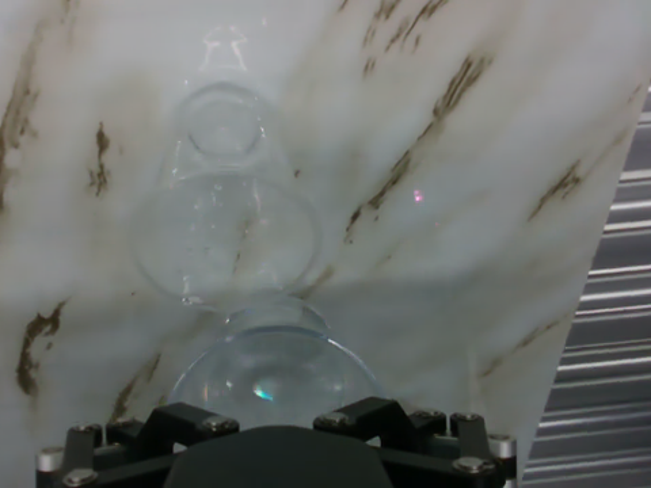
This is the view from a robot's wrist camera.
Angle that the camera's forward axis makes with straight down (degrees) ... 42
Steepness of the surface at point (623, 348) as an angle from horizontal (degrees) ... 0
